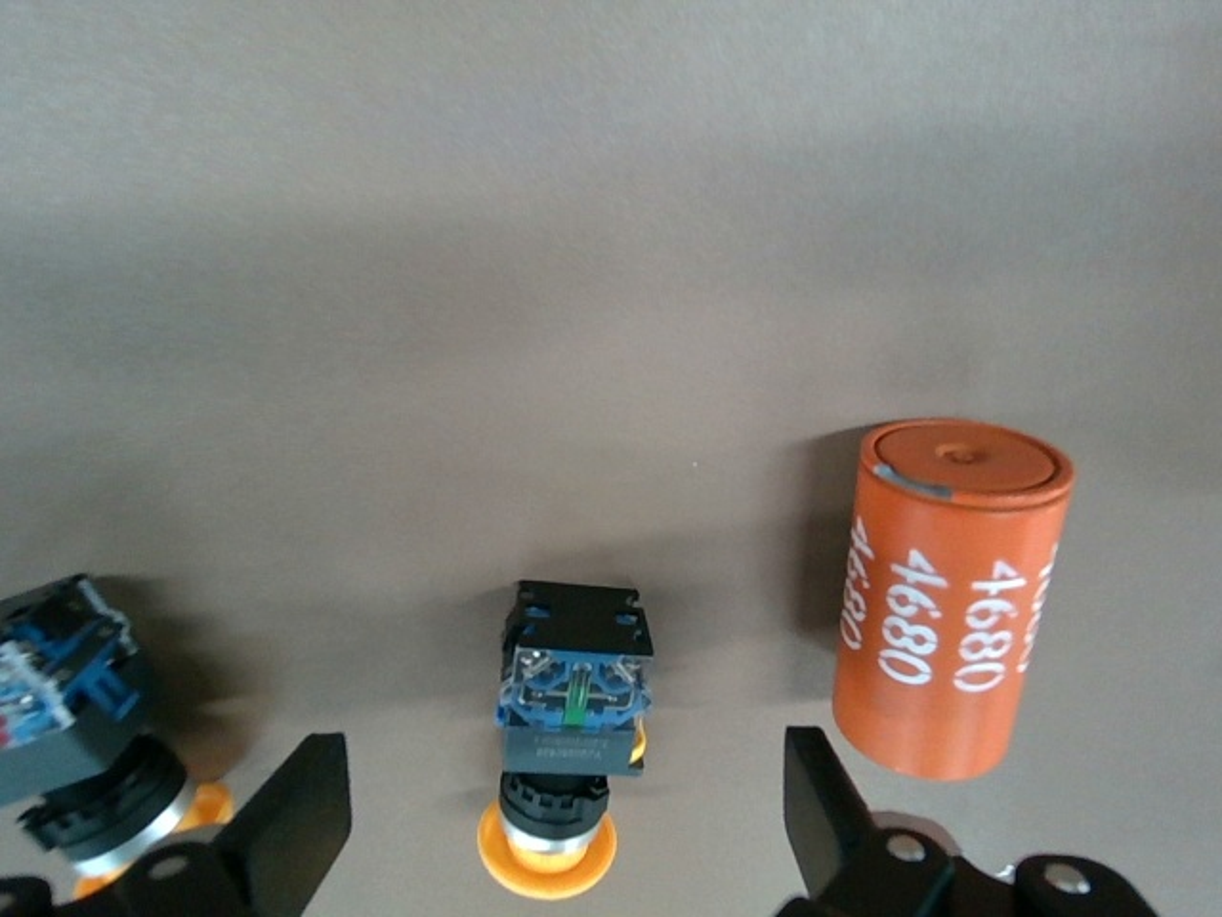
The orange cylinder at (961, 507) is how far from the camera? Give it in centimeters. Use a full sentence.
From the viewpoint of this photo, the orange cylinder at (961, 507) is 15.3 centimeters away.
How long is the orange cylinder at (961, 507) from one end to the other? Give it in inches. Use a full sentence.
The estimated length of the orange cylinder at (961, 507) is 3.4 inches.
